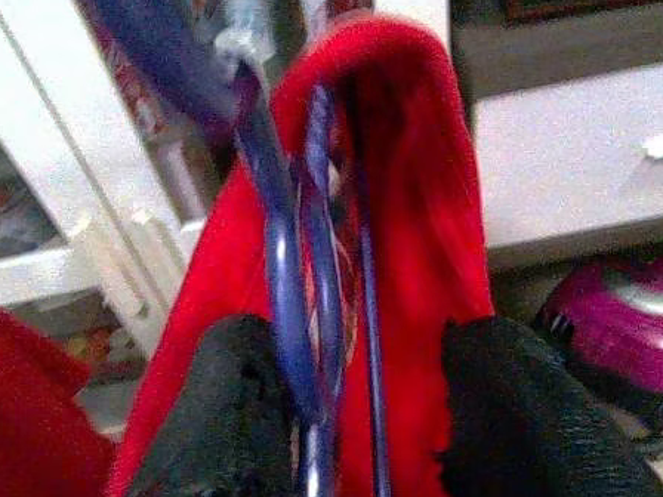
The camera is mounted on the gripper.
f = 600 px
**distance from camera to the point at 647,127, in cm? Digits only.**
65.1

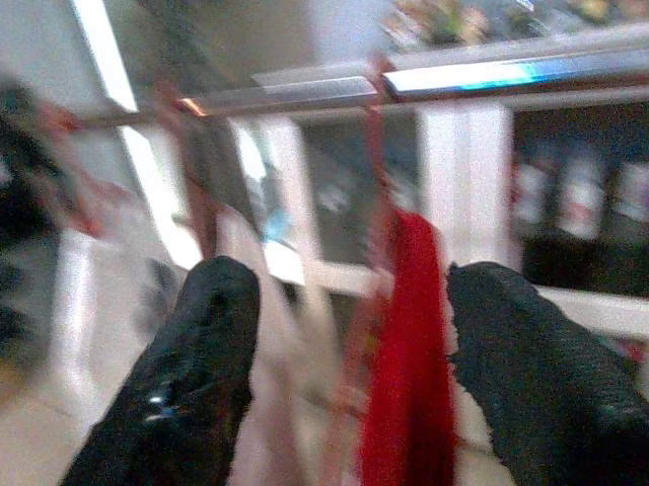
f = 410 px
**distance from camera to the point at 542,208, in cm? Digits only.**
71.6

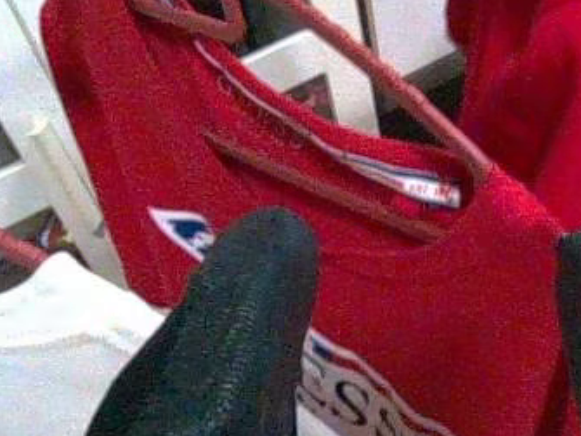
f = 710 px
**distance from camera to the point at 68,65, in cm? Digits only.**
36.0

